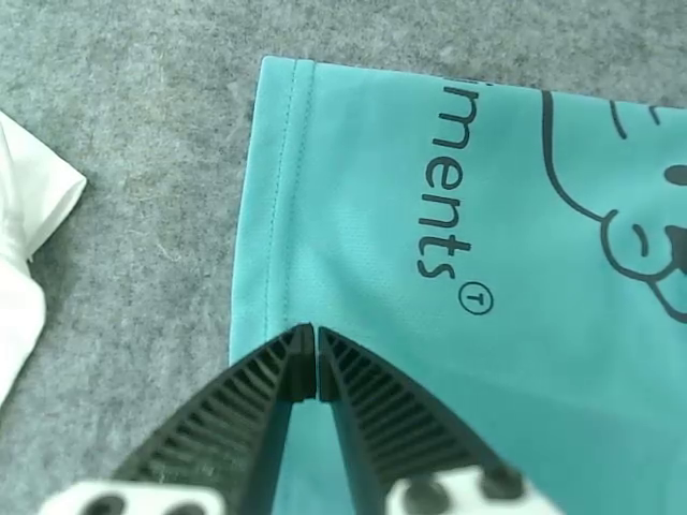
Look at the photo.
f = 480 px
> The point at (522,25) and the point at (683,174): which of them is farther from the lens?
point at (522,25)
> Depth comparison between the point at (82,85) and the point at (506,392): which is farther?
point at (82,85)
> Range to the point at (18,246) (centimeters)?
15.2
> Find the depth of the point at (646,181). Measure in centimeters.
15.9
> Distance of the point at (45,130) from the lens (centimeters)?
17.0
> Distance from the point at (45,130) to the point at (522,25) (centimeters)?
17.8
